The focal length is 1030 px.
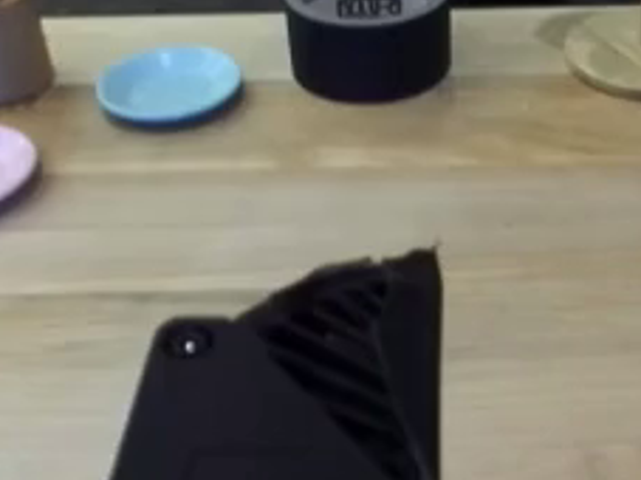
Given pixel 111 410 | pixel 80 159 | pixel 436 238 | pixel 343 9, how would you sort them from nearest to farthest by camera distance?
1. pixel 111 410
2. pixel 436 238
3. pixel 80 159
4. pixel 343 9

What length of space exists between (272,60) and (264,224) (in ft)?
0.53

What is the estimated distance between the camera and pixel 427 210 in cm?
48.6

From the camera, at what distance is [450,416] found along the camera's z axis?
385 millimetres

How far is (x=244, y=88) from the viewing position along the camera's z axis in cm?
59.1

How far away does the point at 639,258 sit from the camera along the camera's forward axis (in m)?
0.44

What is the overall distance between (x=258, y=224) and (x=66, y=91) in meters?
0.18

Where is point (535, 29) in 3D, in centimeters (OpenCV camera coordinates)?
(13.4, -13.1, 62.5)

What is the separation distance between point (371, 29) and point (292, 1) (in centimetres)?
6.0

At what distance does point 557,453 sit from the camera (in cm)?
36.6

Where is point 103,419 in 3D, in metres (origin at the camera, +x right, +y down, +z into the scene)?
(-0.080, 0.067, 0.402)

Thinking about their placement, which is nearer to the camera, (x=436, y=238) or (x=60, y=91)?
(x=436, y=238)

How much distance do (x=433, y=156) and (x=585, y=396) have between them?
17.7cm

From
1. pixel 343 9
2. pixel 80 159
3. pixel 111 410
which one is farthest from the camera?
pixel 343 9

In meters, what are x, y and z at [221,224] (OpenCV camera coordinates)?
(-0.045, -0.008, 0.493)

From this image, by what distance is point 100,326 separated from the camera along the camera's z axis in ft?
1.46

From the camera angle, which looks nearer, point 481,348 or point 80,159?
point 481,348

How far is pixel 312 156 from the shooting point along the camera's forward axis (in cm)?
53.3

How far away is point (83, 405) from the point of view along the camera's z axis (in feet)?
1.34

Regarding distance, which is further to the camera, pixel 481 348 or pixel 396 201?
pixel 396 201

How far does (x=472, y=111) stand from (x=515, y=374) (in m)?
0.20

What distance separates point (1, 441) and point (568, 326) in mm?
222

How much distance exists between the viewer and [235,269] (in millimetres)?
465
